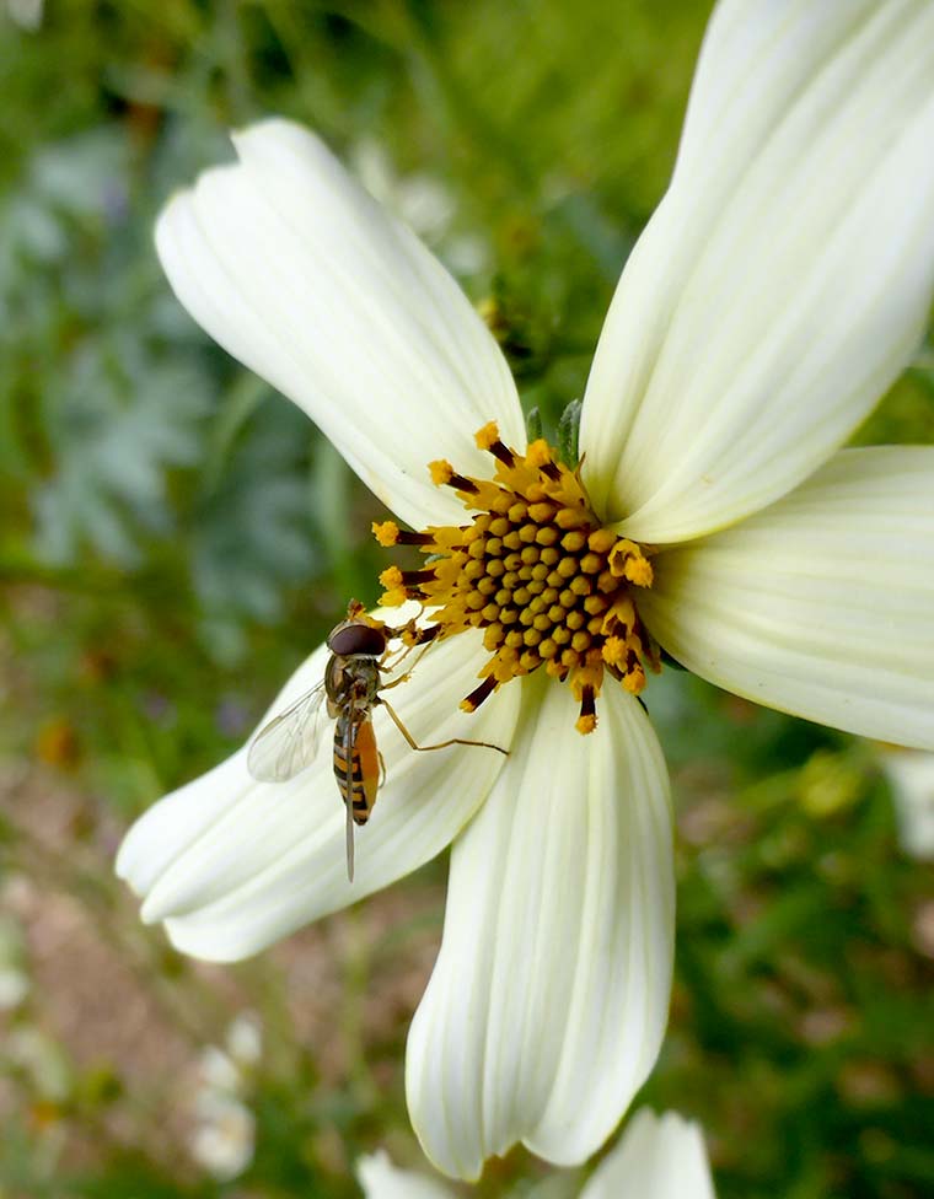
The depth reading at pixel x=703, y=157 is 7.3 cm.
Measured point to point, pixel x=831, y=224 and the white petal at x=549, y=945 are 3.4 cm apart.
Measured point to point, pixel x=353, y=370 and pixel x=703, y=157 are 2.0 cm apart.
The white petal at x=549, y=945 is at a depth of 8.0 cm.
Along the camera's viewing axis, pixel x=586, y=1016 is 7.9 cm out.
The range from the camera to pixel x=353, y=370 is 8.3 cm.
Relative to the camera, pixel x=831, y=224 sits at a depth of 7.0 cm.
